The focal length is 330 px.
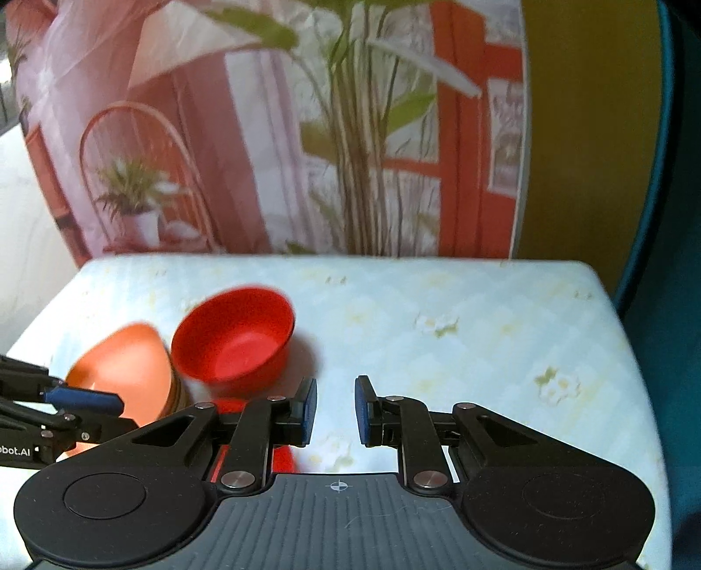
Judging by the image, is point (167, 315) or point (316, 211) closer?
point (167, 315)

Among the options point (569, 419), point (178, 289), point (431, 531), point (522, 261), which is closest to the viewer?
point (431, 531)

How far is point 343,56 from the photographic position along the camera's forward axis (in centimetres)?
31.8

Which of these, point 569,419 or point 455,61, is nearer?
point 569,419

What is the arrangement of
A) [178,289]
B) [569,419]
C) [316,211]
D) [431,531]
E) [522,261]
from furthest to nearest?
1. [316,211]
2. [178,289]
3. [522,261]
4. [569,419]
5. [431,531]

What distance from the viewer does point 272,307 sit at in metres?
0.318

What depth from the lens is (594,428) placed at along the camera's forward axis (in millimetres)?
196

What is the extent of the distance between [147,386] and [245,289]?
14.5 centimetres

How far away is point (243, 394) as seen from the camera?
10.63 inches

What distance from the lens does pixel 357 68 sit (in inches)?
12.71

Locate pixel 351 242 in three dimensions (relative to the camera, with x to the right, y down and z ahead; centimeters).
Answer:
(2.2, -10.1, 50.9)

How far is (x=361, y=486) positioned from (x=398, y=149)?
41.0 cm

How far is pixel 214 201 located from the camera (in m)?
0.542

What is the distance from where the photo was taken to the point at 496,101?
29.7 centimetres

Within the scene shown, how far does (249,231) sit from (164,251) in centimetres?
24.5

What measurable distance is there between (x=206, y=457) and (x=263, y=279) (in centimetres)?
38.5

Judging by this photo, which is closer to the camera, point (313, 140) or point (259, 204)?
point (313, 140)

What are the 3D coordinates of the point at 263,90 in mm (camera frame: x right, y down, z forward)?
(-103, -302, 377)

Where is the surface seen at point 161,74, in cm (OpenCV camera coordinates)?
(-28.9, -38.2, 38.1)

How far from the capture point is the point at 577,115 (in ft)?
0.925

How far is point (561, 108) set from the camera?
0.918 ft

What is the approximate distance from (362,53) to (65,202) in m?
0.898

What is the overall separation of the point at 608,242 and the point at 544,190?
0.586 feet
